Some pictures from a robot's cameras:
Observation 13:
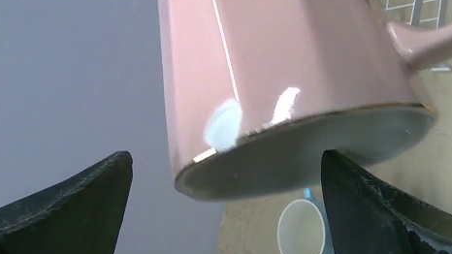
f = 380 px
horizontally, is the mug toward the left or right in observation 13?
right

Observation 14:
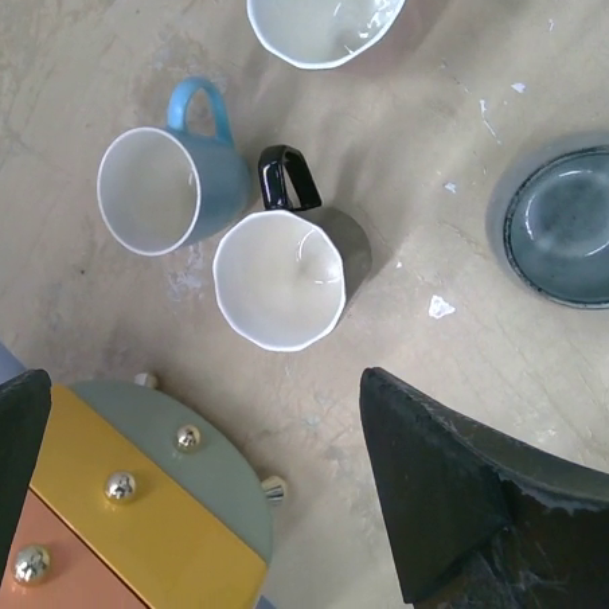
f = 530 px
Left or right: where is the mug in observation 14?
left

